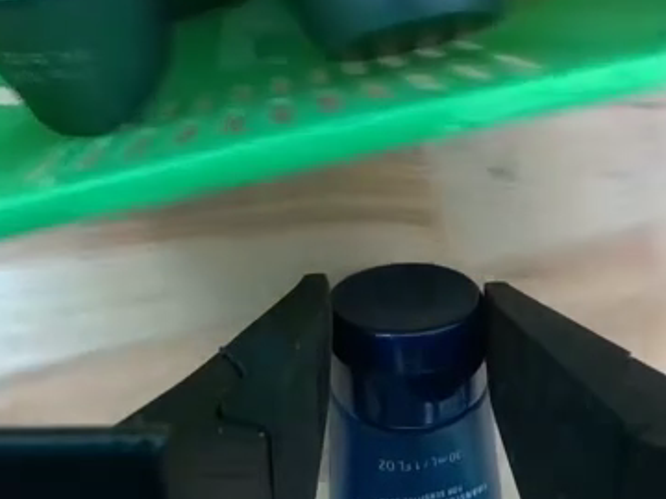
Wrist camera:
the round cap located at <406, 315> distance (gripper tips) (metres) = 0.004
